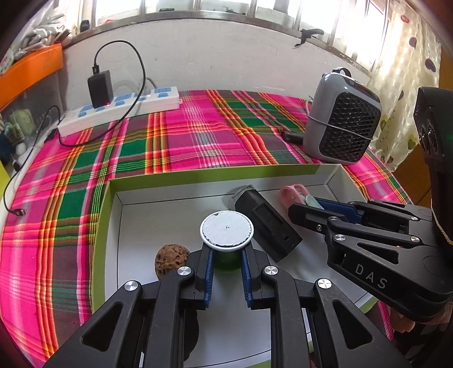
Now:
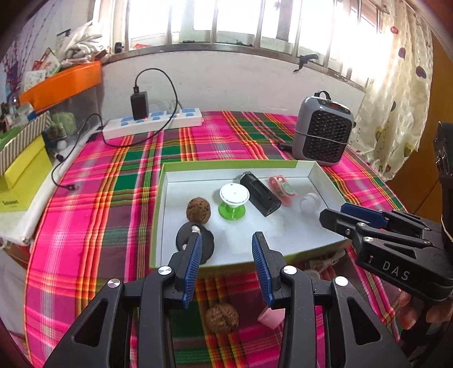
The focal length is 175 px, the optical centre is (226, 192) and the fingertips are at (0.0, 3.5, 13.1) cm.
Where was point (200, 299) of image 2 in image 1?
out of view
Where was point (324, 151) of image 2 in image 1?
[345, 148]
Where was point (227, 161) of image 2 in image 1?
[214, 169]
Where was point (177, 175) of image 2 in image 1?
[135, 195]
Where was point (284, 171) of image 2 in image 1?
[299, 178]
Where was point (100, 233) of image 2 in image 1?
[48, 287]
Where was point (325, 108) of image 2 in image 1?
[353, 90]
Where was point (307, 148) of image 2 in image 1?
[326, 143]
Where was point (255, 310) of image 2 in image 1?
out of view
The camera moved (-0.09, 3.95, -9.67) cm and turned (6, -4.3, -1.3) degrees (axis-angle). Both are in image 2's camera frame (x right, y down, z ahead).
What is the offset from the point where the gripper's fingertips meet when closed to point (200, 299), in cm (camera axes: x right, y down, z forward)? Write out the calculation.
Same point in image 1: out of view, so can't triangulate
Depth ≈ 14.1 cm
Right of the camera ≈ -2.5 cm
Down from the camera ≈ 10.0 cm
Offset = (right, down, depth) − fingertips = (-2.5, 10.0, 14.1) − (0.0, 3.5, 13.1) = (-2.5, 6.5, 1.0) cm
Would closing now pinch that exact spot? no
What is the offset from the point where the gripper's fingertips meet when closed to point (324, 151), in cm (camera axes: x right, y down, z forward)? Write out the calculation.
Same point in image 1: (345, 148)
Lens distortion: too large to triangulate
Depth ≈ 28.9 cm
Right of the camera ≈ 18.6 cm
Down from the camera ≈ -7.8 cm
Offset = (right, down, depth) − fingertips = (18.6, -7.8, 28.9) − (0.0, 3.5, 13.1) = (18.6, -11.3, 15.8) cm
Would closing now pinch that exact spot? no
